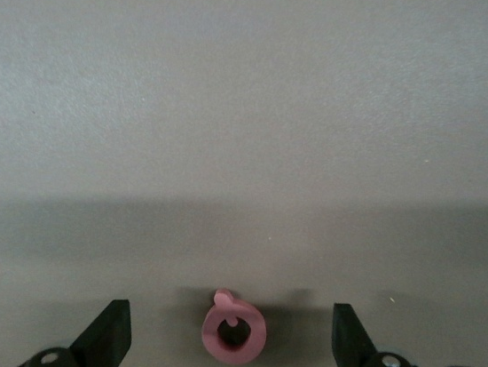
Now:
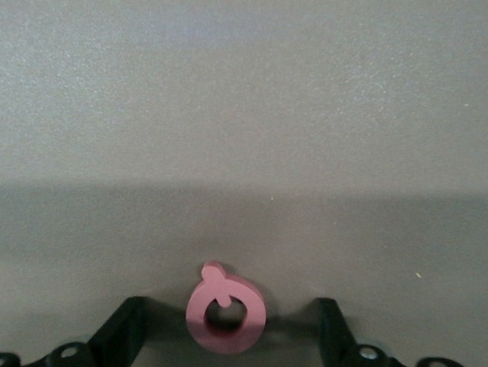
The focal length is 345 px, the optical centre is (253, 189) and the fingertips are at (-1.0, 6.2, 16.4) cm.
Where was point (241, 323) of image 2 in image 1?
[246, 339]
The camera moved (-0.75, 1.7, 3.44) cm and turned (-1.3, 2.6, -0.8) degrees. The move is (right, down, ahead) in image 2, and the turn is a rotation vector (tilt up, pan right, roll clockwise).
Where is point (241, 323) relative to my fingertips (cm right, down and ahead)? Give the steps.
Same point in image 1: (246, 339)
Lens distortion: small, but there's too little parallax to triangulate reliably
Depth by eye ≈ 14.6 cm
Right of the camera = (x - centre x) × depth / focal length = (241 - 253) × 14.6 / 345 = -0.5 cm
Down from the camera = (y - centre y) × depth / focal length = (323 - 189) × 14.6 / 345 = 5.7 cm
Offset = (right, down, depth) - fingertips = (-0.5, 5.7, 14.6) - (-1.0, 6.2, 16.4) = (0.5, -0.5, -1.8) cm
Between the fingers? yes
